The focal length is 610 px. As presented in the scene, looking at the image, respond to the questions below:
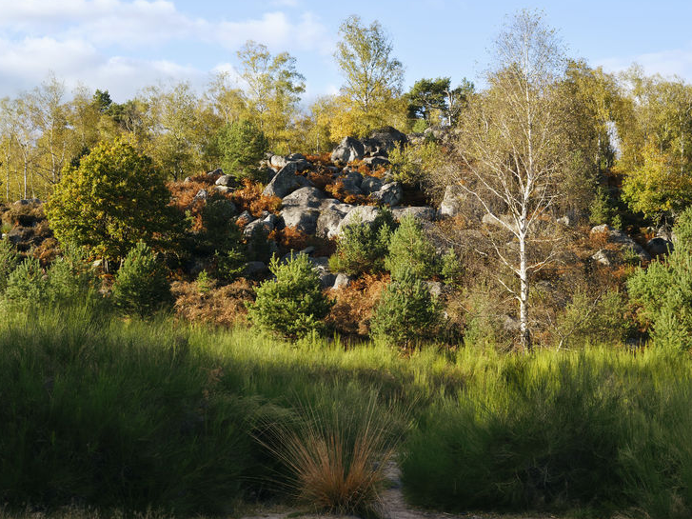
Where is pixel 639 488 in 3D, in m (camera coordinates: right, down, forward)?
(2.86, 2.23, 6.08)

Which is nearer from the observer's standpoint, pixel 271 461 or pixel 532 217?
pixel 271 461

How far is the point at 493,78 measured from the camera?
843 inches

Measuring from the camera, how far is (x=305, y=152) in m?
58.0

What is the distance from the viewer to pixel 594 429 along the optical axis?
712 centimetres

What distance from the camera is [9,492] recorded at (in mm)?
5351

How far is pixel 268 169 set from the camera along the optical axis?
4300 centimetres

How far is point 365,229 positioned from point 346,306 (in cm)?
607

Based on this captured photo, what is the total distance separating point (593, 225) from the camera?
36.0 m

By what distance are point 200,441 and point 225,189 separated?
34.0 m

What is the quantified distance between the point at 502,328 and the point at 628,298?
7.49 m

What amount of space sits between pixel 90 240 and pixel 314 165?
64.5 feet

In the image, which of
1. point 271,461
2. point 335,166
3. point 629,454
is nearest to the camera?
point 629,454

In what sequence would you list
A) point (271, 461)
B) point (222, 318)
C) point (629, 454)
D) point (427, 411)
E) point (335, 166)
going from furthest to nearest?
point (335, 166) → point (222, 318) → point (427, 411) → point (271, 461) → point (629, 454)

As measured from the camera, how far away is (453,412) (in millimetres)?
7905

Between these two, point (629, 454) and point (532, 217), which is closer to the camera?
point (629, 454)

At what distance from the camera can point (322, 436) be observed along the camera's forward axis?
278 inches

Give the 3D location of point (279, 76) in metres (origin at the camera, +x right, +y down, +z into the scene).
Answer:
(-6.25, -17.13, 56.97)

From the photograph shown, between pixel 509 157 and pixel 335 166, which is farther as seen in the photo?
pixel 335 166

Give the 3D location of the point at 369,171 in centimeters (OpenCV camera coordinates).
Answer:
(170, -632, 4413)

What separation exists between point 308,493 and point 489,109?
1778 centimetres

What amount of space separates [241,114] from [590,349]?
44.8 metres

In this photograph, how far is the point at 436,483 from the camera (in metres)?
7.35
